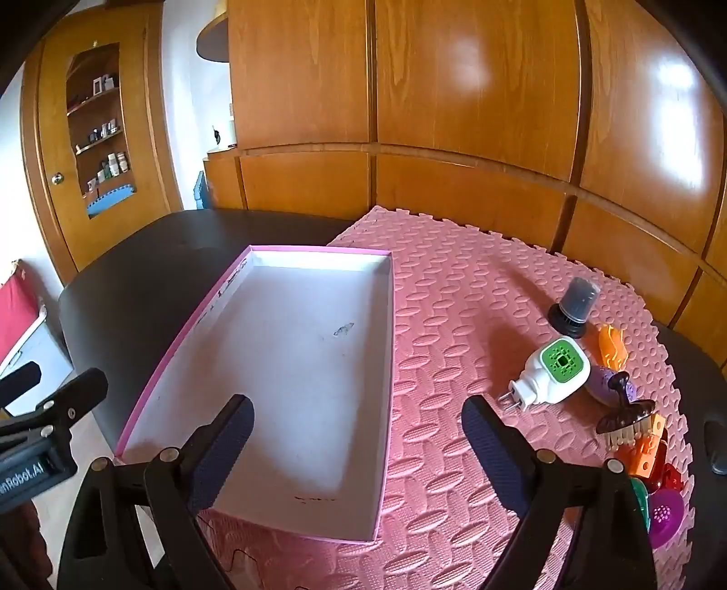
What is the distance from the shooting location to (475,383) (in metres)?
0.23

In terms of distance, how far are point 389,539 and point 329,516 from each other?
4.1 centimetres

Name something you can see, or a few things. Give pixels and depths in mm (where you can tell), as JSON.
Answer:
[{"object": "empty pink-rimmed tray", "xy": [386, 363]}, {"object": "pink foam mat", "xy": [477, 291], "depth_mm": 325}]

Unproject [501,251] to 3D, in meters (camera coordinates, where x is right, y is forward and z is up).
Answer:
(0.233, 0.403, 0.106)

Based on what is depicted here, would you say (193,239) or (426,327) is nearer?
(426,327)

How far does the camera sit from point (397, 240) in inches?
16.44

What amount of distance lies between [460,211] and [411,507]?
0.48m

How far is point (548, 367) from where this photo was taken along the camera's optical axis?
0.19m

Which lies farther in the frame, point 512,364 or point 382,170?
point 382,170

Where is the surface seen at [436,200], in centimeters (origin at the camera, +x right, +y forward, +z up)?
(14.8, 48.1, 22.0)

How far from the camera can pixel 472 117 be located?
0.35 m

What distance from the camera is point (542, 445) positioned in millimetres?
174

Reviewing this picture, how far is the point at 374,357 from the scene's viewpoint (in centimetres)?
24.2

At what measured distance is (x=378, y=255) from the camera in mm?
329

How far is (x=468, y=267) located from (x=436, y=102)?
0.30 m

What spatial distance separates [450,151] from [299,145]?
32.3 cm

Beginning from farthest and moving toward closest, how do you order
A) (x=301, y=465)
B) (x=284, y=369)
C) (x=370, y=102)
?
(x=370, y=102), (x=284, y=369), (x=301, y=465)

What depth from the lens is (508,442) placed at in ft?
0.24
